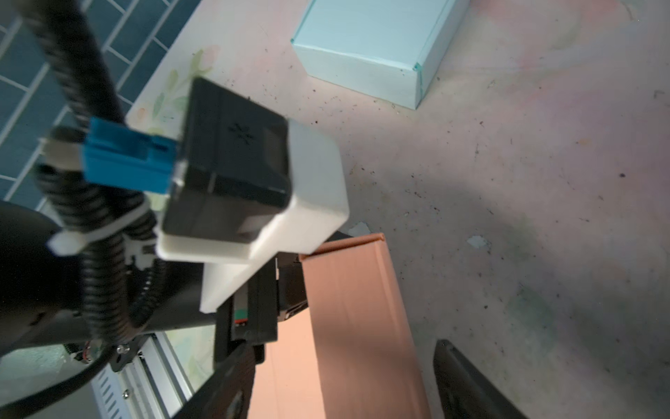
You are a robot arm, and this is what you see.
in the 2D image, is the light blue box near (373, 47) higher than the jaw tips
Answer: yes
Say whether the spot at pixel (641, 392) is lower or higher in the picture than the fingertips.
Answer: lower
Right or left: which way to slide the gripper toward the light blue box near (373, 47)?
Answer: right
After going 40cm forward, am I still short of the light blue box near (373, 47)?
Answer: no
